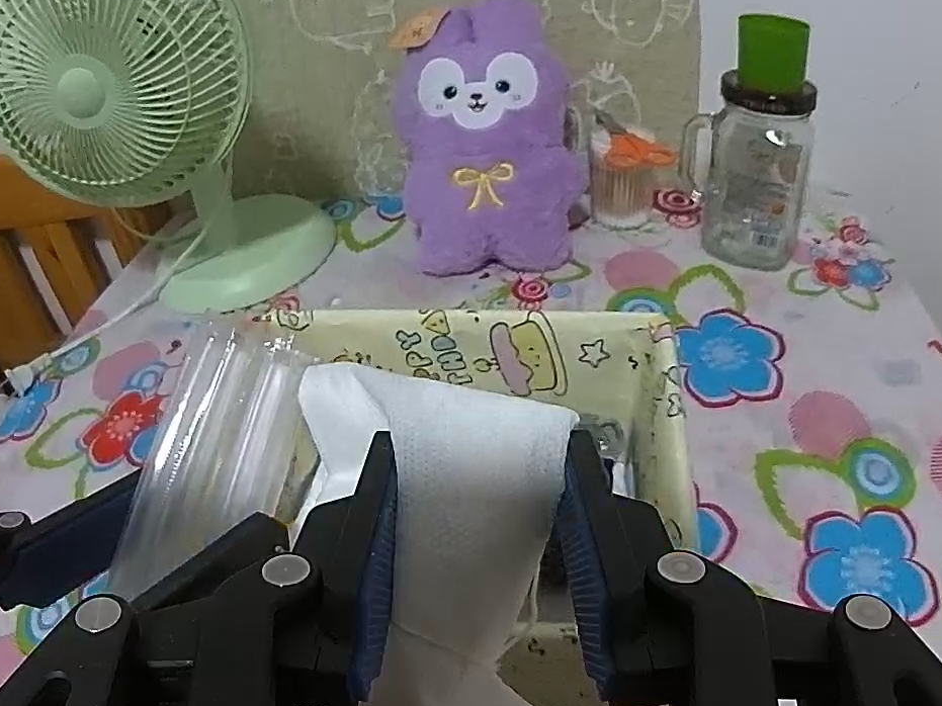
Which direction, right or left, would a robot push the purple plush toy at (494, 178) to get it to the green desk fan at (111, 55)?
left

In screen terms, is the yellow cartoon-print fabric box at (606, 365) up or down from the purple plush toy at (494, 178)?
down

Seen from the camera, does the yellow cartoon-print fabric box at (606, 365) have to move closer or farther to get over to the purple plush toy at (494, 178)?
farther

Estimate the width of the purple plush toy at (494, 178): is it below 20 centimetres? Reply YES or NO.
YES

For the purple plush toy at (494, 178) to reach the green desk fan at (111, 55), which vertical direction in the image does it need to move?
up

